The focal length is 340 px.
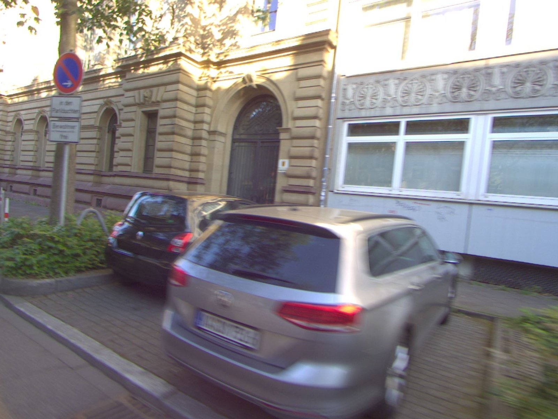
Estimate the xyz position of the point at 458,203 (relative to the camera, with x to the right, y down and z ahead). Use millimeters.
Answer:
(4046, -139, 7678)

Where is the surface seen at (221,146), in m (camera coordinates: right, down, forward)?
(-2.00, -2.09, 12.07)

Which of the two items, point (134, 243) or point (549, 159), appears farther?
point (549, 159)

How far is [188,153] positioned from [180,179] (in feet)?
3.08

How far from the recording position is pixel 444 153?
27.0 feet

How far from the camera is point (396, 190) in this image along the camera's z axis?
8553 mm

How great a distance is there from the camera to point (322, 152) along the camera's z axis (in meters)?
9.68

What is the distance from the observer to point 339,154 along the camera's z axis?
31.1 ft

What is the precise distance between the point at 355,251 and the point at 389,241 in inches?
27.2

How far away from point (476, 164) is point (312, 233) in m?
6.82

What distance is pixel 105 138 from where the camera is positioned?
595 inches

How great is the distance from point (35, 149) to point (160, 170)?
11.1 m

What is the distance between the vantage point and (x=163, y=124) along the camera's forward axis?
11.9m

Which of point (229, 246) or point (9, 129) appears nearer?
point (229, 246)

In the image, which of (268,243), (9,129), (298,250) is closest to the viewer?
(298,250)

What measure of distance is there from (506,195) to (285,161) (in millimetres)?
5594

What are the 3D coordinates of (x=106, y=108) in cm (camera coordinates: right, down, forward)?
(-708, -398, 1440)

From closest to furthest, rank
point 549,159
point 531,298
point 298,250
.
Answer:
point 298,250
point 531,298
point 549,159

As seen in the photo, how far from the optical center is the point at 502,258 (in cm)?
716

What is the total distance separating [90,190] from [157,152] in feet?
14.9

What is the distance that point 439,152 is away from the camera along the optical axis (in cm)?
827

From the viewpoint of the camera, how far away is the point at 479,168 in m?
7.55

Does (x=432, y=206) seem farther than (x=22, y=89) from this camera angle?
No
